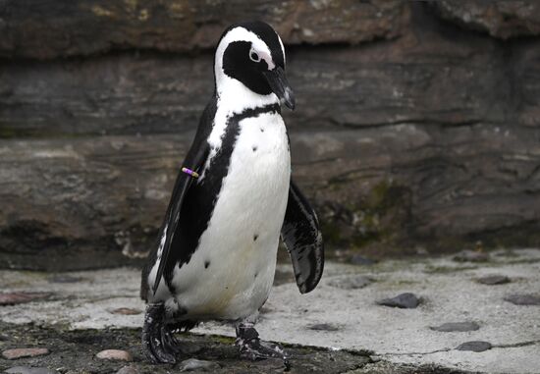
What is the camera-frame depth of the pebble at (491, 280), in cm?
775.0
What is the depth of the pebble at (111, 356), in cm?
598.4
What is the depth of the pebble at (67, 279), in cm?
832.0
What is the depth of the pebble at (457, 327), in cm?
662.5
